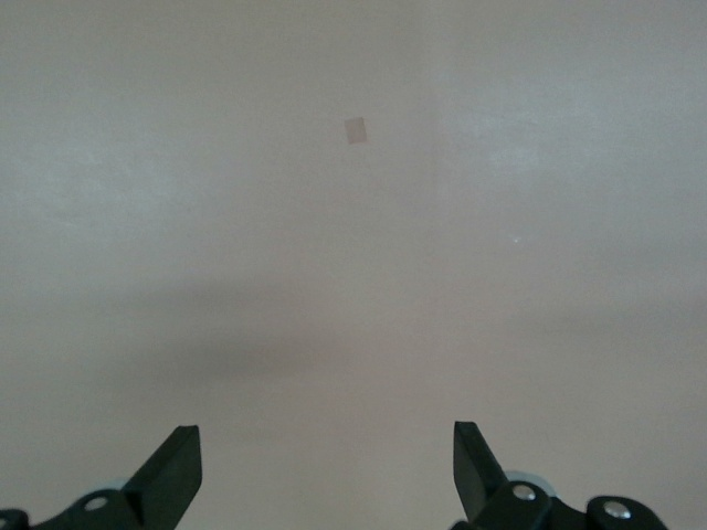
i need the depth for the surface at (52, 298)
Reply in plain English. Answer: That's 56.7 cm.
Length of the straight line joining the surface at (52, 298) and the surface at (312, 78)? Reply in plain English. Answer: 44.7 cm
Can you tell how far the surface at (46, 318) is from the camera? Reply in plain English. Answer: 57.1 cm or so.
